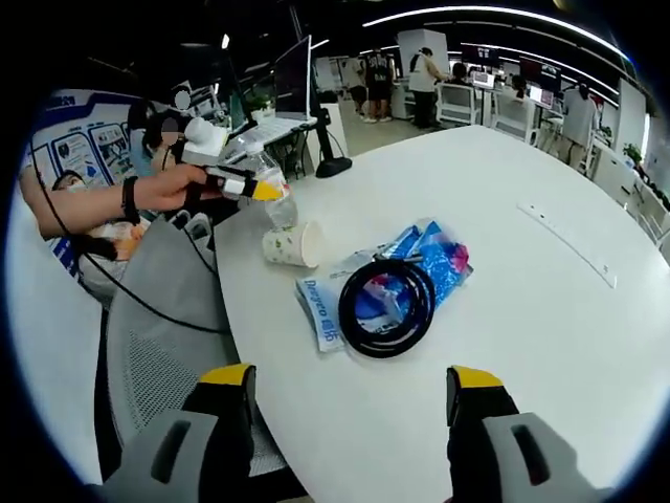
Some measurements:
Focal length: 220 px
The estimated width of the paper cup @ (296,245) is 5 centimetres.
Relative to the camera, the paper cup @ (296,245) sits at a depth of 30 centimetres.
